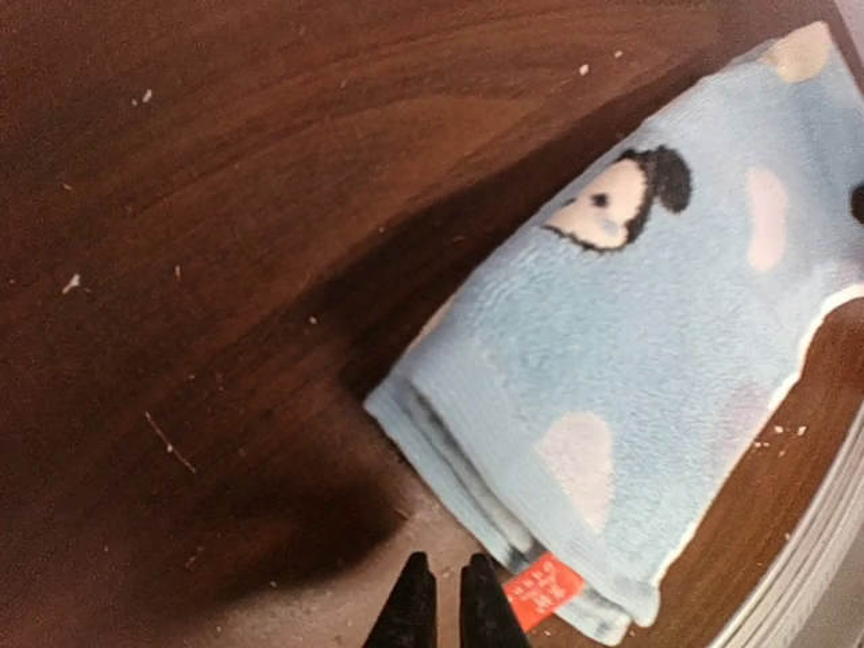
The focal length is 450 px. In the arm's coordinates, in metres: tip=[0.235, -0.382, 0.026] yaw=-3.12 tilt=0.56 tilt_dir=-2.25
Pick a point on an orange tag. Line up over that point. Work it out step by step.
Orange tag: at (547, 583)
Going straight down, the gripper lands at: (416, 533)
Error right in the image ≈ 0.033 m
Error up in the image ≈ -0.017 m
Image right, in the arm's axes = (cos(yaw), sin(yaw)) = (cos(-3.12), sin(-3.12)) = (-1.000, -0.022)
Image up, in the arm's axes = (-sin(yaw), cos(yaw)) = (0.022, -1.000)
Move = error right × image right + error up × image up = 0.033 × (-1.000, -0.022) + (-0.017) × (0.022, -1.000) = (-0.033, 0.016) m
Goal = tip + move = (0.235, -0.382) + (-0.033, 0.016) = (0.202, -0.366) m
Distance to move = √((-0.033)² + 0.016²) = 0.037 m
Lined up before moving (within 0.02 m)? 0.037 ≥ 0.02, so no
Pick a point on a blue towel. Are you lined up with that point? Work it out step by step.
Blue towel: at (577, 404)
Going straight down, the gripper lands at: (416, 533)
Error right in the image ≈ 0.036 m
Error up in the image ≈ 0.035 m
Image right, in the arm's axes = (cos(yaw), sin(yaw)) = (cos(-3.12), sin(-3.12)) = (-1.000, -0.022)
Image up, in the arm's axes = (-sin(yaw), cos(yaw)) = (0.022, -1.000)
Move = error right × image right + error up × image up = 0.036 × (-1.000, -0.022) + 0.035 × (0.022, -1.000) = (-0.035, -0.036) m
Goal = tip + move = (0.235, -0.382) + (-0.035, -0.036) = (0.200, -0.418) m
Distance to move = √((-0.035)² + (-0.036)²) = 0.050 m
Lined up (within 0.02 m)? 0.050 ≥ 0.02, so no
